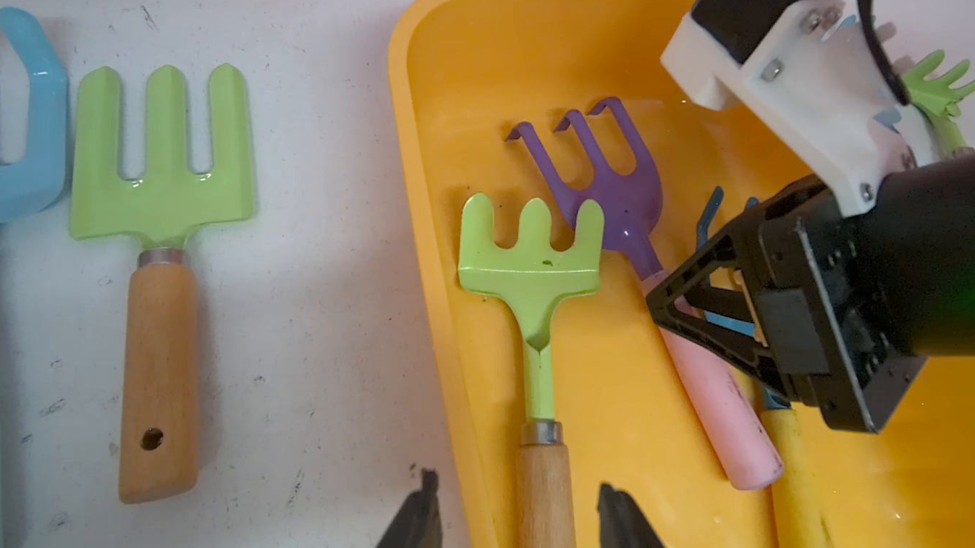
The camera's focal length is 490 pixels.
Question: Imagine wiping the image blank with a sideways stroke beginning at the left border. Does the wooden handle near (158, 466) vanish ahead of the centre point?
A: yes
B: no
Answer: A

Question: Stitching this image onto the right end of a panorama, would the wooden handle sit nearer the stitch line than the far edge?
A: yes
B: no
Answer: A

